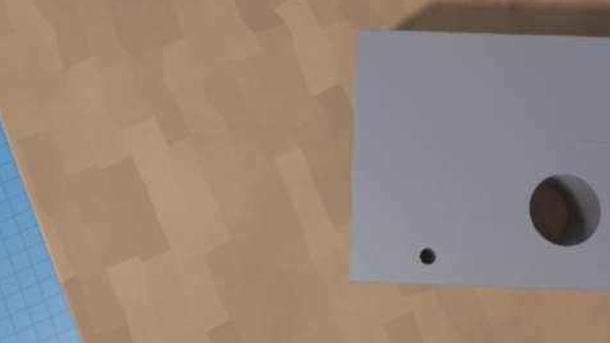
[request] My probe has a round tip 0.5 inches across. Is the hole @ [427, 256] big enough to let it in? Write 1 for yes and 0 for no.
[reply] 0
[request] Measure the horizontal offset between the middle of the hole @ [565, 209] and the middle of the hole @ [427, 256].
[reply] Approx. 2.0 inches.
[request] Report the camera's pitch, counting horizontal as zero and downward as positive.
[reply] Approx. 84 deg.
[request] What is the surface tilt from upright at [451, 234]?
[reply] Approx. 90 deg.
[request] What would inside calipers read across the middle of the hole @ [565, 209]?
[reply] Approx. 1.0 inches.
